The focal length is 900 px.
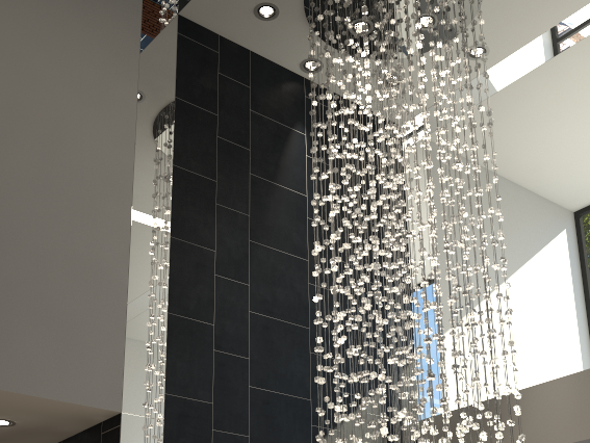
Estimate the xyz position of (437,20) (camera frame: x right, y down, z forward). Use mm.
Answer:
(975, -1345, 6454)

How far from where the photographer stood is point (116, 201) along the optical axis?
19.6 feet

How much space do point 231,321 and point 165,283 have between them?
549mm

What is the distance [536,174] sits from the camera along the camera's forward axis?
357 inches

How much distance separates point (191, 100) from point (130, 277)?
159cm

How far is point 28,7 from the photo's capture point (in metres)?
6.16

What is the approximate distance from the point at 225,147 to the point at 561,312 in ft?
13.3

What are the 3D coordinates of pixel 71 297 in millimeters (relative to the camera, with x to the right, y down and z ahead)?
(-1364, 469, 5477)

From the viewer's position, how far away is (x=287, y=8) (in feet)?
23.0

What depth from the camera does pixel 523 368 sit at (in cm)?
816

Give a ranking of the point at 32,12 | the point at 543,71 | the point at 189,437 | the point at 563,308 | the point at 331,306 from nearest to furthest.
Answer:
1. the point at 189,437
2. the point at 32,12
3. the point at 331,306
4. the point at 543,71
5. the point at 563,308

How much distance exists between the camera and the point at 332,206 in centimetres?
605

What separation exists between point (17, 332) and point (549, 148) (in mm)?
5485

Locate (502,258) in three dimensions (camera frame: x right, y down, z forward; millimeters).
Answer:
(1360, 248, 5931)

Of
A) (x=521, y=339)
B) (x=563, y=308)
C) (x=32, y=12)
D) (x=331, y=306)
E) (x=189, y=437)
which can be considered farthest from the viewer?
(x=563, y=308)

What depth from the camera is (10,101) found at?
5.78 metres

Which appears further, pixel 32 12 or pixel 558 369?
pixel 558 369

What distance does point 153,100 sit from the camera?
6538 mm

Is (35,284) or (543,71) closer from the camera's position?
(35,284)

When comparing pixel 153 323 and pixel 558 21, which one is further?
pixel 558 21

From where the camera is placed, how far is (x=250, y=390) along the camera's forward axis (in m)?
6.06

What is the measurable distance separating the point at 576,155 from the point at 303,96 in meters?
2.90

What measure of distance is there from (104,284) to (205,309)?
0.75 meters
